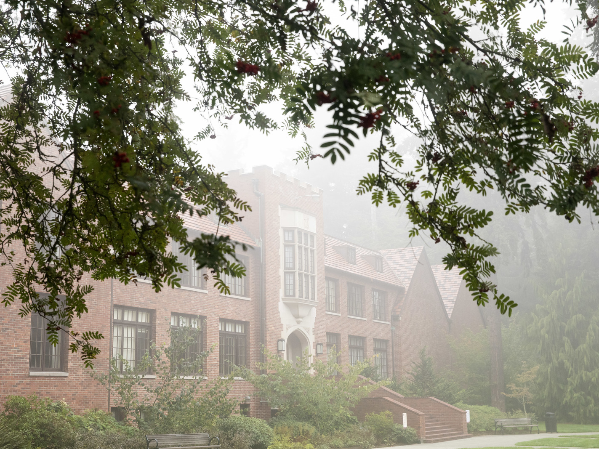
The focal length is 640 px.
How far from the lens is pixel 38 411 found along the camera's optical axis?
45.4 feet

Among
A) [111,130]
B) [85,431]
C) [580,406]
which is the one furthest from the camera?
[580,406]

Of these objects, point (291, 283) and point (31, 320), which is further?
point (291, 283)

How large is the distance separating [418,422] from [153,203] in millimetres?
21010

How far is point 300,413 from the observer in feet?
64.6

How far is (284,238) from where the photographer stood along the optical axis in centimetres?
2485

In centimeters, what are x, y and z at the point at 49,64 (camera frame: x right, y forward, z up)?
(-121, 311, 78)

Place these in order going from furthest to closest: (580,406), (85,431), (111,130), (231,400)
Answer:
(580,406), (231,400), (85,431), (111,130)

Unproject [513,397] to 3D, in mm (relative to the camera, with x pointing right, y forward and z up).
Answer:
(10341, 31185, -8352)

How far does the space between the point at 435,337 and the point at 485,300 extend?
31.8 meters

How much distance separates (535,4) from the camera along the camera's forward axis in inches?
122

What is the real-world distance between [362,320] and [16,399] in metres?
17.1

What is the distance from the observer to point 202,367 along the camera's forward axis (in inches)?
810

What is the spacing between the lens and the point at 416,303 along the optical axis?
32530 millimetres

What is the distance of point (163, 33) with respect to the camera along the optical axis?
428 centimetres

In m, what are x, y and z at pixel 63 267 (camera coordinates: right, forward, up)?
(-1.34, 3.63, -0.24)

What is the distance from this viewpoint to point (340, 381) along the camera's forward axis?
1962 centimetres

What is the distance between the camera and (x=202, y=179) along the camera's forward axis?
3.12m

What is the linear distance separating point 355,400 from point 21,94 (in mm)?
17465

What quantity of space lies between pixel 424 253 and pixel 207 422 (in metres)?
21.9

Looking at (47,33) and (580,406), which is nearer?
(47,33)

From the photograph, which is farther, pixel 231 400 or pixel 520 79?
pixel 231 400

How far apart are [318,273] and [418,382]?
622cm
